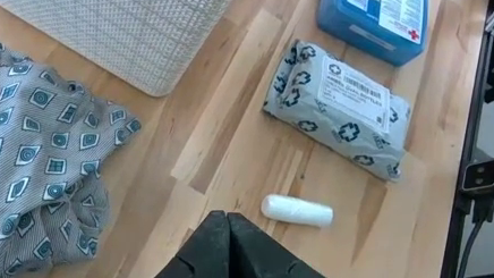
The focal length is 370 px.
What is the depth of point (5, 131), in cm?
28.3
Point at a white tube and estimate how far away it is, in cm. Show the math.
Location: (286, 209)
Endpoints: (262, 205), (333, 216)
Size in the image = sqrt((333 - 262)^2 + (216 - 205)^2) = 72 px
Real size: about 8.2 cm
Depth = focal length * real size / size in the image = 370 * 8.2 / 72 = 42.1 cm
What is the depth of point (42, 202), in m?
0.28
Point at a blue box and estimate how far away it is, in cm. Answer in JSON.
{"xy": [373, 5], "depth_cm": 50.5}
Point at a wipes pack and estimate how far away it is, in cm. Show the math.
Location: (325, 98)
Endpoints: (278, 71), (403, 144)
Size in the image = sqrt((403 - 278)^2 + (144 - 71)^2) = 145 px
Real size: about 17.8 cm
Depth = focal length * real size / size in the image = 370 * 17.8 / 145 = 45.4 cm
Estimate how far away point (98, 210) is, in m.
0.35
